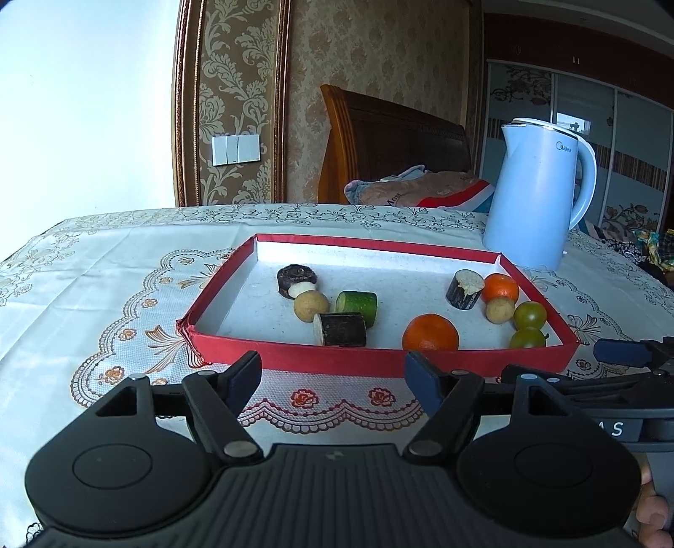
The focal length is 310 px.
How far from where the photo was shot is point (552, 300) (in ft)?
1.115

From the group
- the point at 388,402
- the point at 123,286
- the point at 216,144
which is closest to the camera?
the point at 388,402

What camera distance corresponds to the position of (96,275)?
1.081ft

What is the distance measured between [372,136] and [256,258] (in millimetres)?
1168

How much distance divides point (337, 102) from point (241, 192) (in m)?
0.557

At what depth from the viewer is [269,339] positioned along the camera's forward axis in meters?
0.258

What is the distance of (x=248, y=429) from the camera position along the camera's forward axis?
177mm

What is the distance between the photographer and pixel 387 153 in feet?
4.743

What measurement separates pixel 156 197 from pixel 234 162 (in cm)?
27.0

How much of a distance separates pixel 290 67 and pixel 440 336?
1132 mm

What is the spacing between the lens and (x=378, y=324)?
284 mm

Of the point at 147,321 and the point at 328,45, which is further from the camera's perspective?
the point at 328,45

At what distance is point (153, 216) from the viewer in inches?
21.91

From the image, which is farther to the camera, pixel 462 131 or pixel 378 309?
pixel 462 131

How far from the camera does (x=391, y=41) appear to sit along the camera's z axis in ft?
4.471

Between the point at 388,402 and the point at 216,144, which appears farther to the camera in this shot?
the point at 216,144

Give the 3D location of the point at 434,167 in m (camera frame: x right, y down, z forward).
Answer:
(0.666, -0.740, 1.915)

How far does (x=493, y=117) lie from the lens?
3.017m

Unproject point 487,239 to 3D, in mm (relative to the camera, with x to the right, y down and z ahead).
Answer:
(265, -70, 494)

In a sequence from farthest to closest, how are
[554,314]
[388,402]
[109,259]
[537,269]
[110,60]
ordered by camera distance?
[110,60]
[537,269]
[109,259]
[554,314]
[388,402]

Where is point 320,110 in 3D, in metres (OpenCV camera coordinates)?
(-0.053, -0.707, 1.179)

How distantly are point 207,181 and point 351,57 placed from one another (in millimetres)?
928

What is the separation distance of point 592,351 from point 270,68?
3.668 feet
